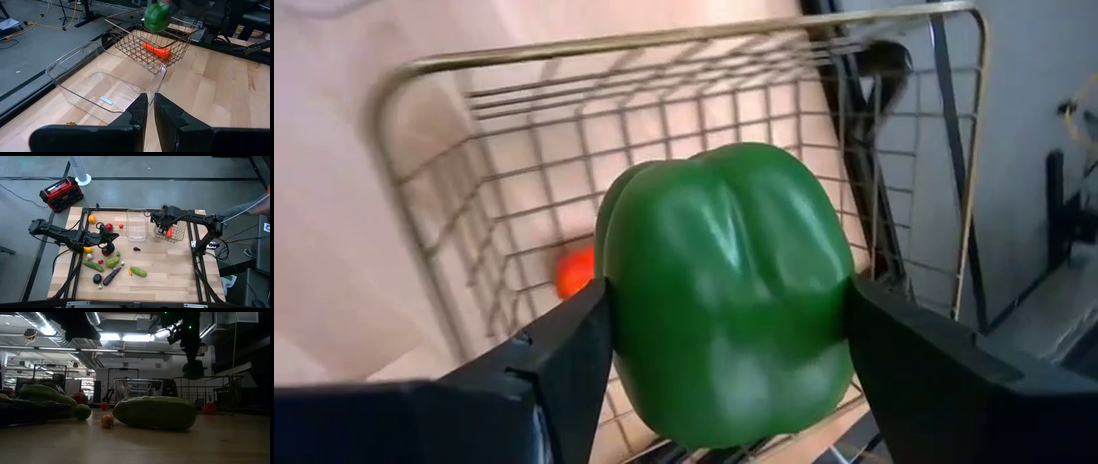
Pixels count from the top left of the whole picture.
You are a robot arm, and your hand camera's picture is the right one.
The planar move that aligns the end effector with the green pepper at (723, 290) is 0.2 cm left and 1.0 cm up.
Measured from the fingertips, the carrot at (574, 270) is 16.1 cm away.
